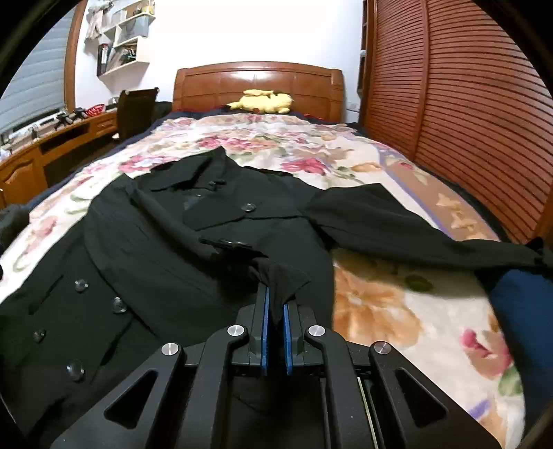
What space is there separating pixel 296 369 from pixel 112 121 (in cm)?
215.9

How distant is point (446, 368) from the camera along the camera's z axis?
0.489 feet

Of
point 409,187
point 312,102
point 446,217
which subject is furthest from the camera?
point 312,102

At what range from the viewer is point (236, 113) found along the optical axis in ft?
4.778

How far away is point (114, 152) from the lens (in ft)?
2.836

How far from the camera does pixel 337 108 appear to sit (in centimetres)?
160.0

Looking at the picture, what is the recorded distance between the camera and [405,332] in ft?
0.616

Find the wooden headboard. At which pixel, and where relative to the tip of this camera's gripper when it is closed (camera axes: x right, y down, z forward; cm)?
(259, 83), offset (-13.0, -137.7, 138.5)

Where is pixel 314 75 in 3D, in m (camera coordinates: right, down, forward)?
(0.329, -1.425, 1.475)

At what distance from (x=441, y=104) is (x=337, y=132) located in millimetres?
693

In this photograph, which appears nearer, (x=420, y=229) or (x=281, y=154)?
(x=420, y=229)

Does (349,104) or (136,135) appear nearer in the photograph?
(136,135)

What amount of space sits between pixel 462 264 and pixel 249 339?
27.5 cm

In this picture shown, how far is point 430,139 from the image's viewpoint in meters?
0.732

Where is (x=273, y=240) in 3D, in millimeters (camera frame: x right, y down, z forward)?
(-2, -4, 268)

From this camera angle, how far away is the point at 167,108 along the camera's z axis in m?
1.542

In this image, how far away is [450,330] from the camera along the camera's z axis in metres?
0.186

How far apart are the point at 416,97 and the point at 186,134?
4.022 feet
